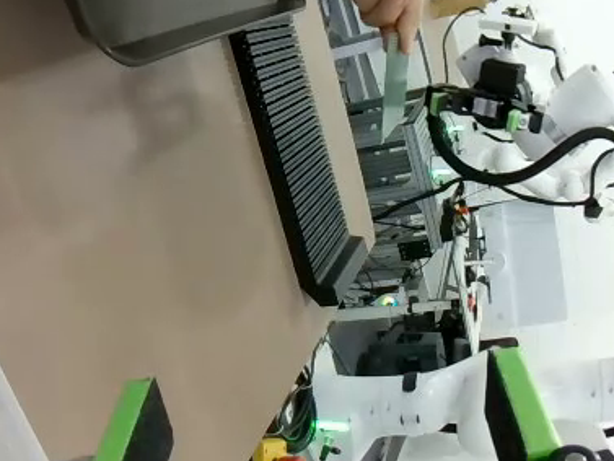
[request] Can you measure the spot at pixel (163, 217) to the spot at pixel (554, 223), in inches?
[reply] about 96.0 inches
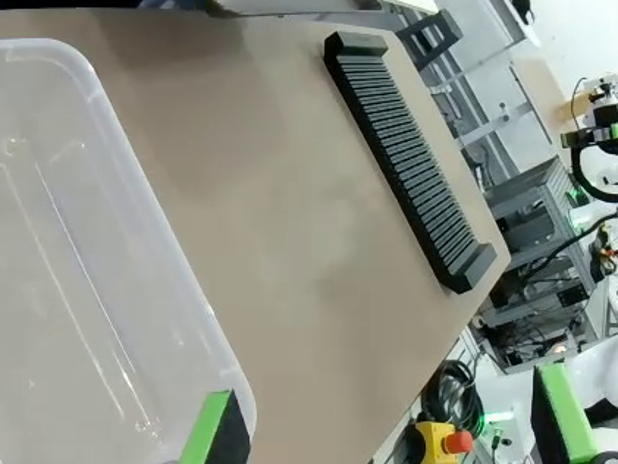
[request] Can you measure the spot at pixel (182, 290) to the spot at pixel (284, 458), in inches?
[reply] about 9.0 inches
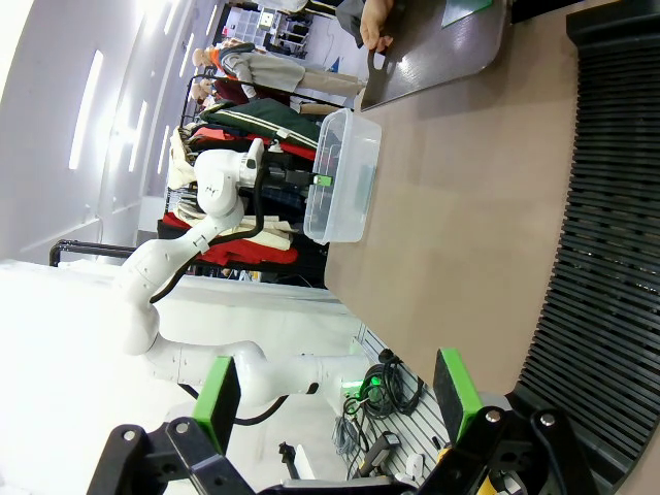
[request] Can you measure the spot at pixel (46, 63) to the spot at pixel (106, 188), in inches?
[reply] about 82.4 inches
